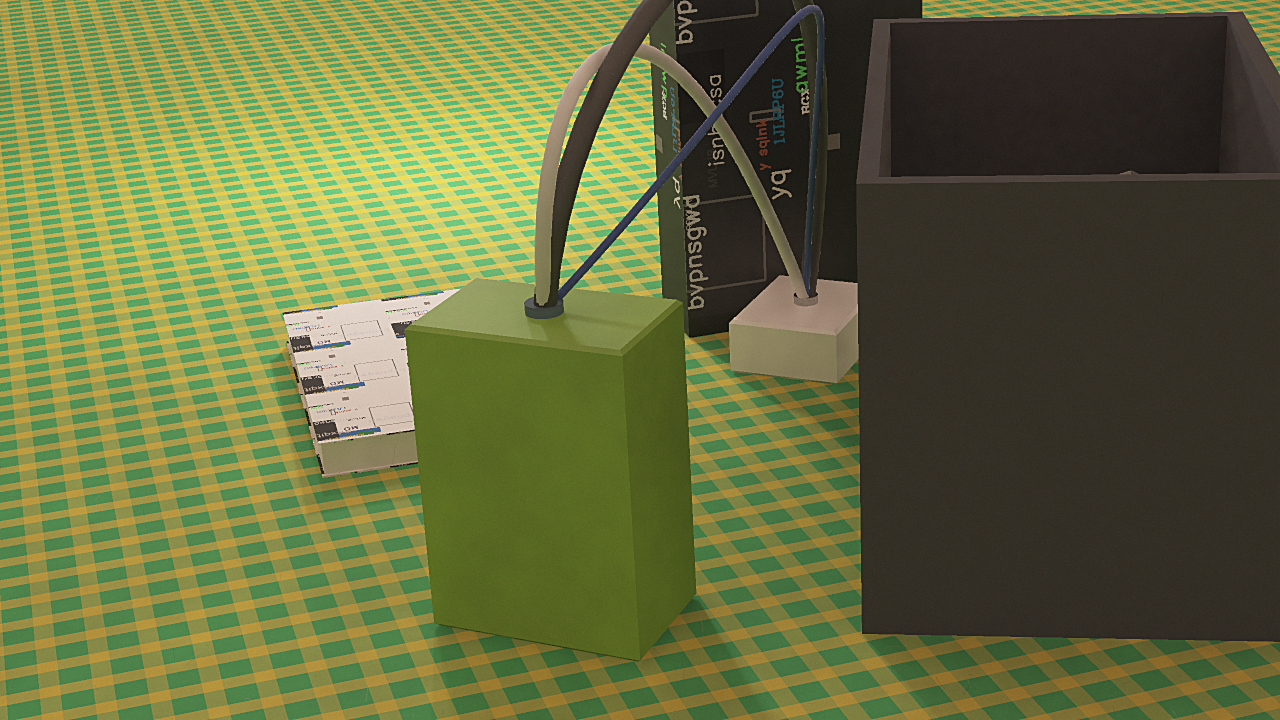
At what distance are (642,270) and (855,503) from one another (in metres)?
0.393

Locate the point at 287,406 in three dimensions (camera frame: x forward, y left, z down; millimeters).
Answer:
(1269, 213, 28)

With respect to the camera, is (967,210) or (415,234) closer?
(967,210)

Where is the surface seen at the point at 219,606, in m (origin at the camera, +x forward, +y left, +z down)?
(1.040, 0.208, 0.122)

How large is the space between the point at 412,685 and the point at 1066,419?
0.318m

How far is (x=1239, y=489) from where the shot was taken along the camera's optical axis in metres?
0.931

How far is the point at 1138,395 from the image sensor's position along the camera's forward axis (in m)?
0.920

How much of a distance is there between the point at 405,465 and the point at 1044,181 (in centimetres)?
44.2

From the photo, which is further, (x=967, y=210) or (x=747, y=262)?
(x=747, y=262)

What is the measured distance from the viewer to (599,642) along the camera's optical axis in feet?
3.191

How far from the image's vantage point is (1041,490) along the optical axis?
0.944 m

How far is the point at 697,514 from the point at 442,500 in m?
0.177

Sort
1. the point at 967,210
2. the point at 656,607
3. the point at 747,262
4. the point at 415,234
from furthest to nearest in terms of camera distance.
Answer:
1. the point at 415,234
2. the point at 747,262
3. the point at 656,607
4. the point at 967,210

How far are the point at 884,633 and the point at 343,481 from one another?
0.340m

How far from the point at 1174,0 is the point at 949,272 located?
1315 millimetres

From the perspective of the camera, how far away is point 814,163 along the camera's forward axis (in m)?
1.186

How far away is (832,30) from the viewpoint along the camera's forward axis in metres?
1.292

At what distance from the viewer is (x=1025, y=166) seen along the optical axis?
3.891 ft

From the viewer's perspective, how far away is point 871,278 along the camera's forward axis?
91.5 centimetres

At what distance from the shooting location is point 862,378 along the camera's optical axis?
0.934 metres

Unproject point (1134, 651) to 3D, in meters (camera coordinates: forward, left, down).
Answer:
(0.956, -0.225, 0.132)

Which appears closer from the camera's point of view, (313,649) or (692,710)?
(692,710)

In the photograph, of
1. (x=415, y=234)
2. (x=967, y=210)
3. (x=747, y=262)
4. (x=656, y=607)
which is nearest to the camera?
(x=967, y=210)
